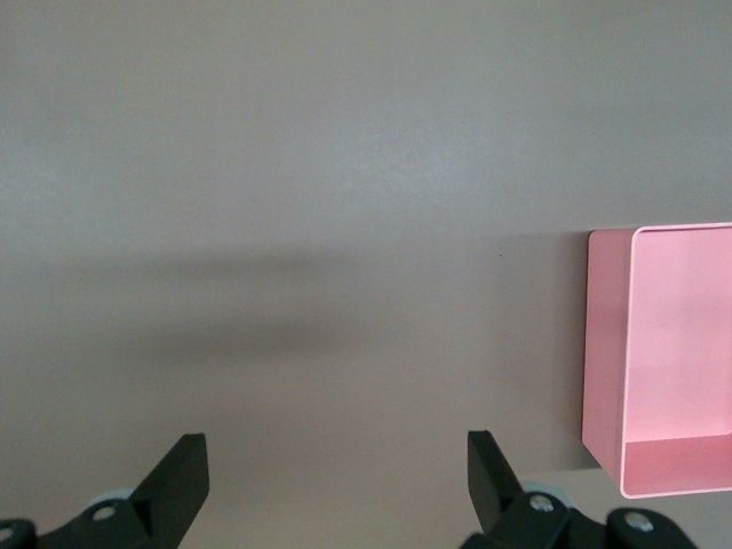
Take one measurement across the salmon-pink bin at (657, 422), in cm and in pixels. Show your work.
Actual size ≈ 33.2 cm
Edges: (657, 227), (657, 495)
Apparent size = 495 − 227 = 268 px
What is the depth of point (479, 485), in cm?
13.4
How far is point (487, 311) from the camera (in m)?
0.574
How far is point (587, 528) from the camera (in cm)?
10.1
